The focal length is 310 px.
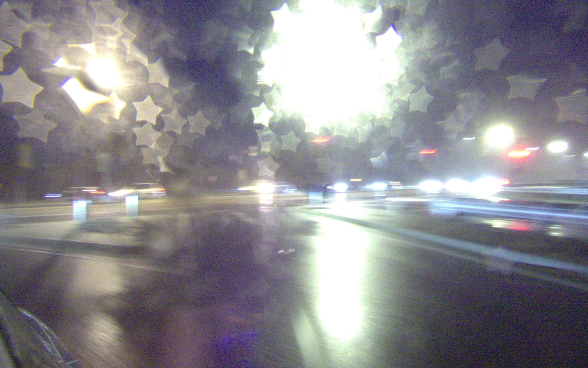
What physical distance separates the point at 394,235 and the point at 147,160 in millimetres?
54403

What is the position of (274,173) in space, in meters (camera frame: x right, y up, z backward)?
(-2.71, 1.75, -55.45)

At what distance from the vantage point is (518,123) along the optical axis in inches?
909

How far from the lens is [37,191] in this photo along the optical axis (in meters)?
37.1

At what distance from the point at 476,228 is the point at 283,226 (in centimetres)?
557

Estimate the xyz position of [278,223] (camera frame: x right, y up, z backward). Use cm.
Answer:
(-38, -140, -1092)

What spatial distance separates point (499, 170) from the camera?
34555 mm

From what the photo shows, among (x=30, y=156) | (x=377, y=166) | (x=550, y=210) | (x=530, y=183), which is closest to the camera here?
(x=550, y=210)

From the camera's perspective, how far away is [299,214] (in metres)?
13.8

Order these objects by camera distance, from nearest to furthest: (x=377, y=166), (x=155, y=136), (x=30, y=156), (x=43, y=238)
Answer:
(x=43, y=238) → (x=30, y=156) → (x=155, y=136) → (x=377, y=166)

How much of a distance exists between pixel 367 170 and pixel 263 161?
2394 centimetres

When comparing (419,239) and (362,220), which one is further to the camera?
(362,220)

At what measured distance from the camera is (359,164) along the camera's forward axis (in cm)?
6825

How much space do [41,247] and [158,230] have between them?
2793 mm

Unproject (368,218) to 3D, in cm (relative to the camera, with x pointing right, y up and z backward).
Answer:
(263, -114, -1016)

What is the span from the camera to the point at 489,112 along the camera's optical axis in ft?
78.6

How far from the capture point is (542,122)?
22.2 meters

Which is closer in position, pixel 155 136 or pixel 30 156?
pixel 30 156

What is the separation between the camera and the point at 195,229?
394 inches

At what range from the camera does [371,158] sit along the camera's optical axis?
68.0 m

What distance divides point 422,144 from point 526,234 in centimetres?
1595

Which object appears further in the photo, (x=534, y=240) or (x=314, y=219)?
(x=314, y=219)

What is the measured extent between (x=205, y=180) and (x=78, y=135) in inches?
1631
